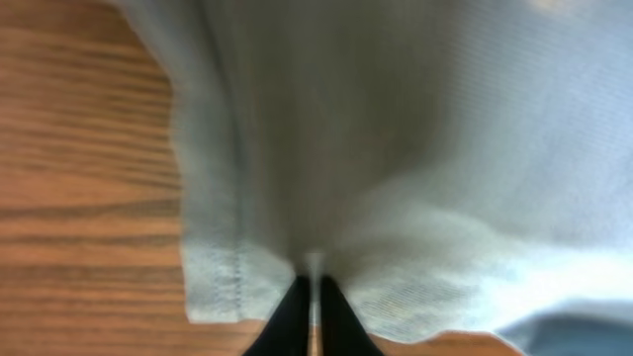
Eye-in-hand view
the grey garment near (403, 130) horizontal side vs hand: right
